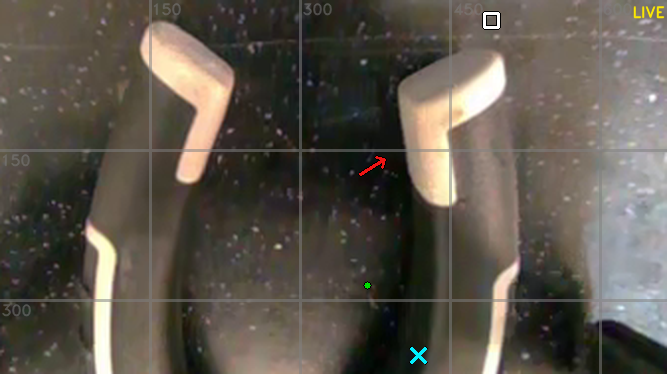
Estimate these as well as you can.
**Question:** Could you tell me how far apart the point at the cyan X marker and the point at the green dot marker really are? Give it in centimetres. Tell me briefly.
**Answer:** Looks like 1.2 cm.

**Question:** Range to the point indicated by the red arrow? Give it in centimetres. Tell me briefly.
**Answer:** Estimated at 9.3 cm.

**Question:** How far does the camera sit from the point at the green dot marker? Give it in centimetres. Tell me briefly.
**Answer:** Looks like 9.9 cm.

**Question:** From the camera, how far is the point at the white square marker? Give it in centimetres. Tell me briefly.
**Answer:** Roughly 9.0 cm from the viewpoint.

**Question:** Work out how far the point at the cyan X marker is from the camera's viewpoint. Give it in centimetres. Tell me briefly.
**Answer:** Somewhere near 9.2 cm.

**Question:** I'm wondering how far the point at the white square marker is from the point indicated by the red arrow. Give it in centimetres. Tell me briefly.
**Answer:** It comes to 2.4 cm.

